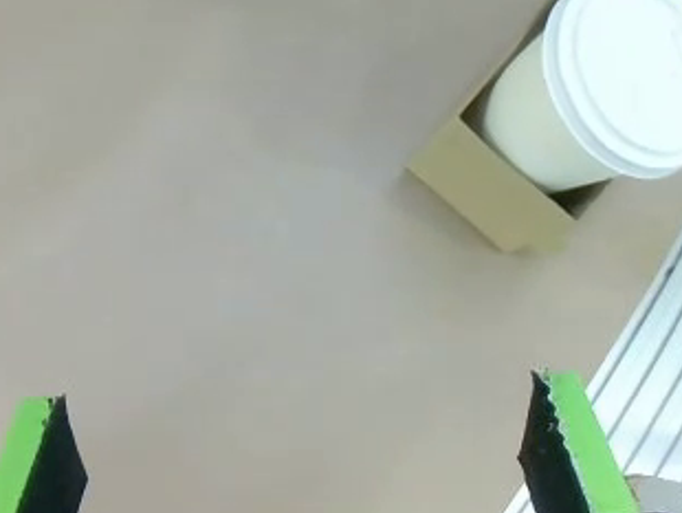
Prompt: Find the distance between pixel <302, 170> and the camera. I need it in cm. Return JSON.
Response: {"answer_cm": 46.1}

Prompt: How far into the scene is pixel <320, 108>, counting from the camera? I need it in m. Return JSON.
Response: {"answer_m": 0.469}

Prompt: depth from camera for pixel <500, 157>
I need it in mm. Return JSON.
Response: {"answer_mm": 403}

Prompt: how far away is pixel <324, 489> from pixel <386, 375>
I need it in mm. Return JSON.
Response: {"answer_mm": 74}

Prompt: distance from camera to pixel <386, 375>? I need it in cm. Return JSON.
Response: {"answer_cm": 45.4}

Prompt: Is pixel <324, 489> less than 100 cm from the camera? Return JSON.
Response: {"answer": true}

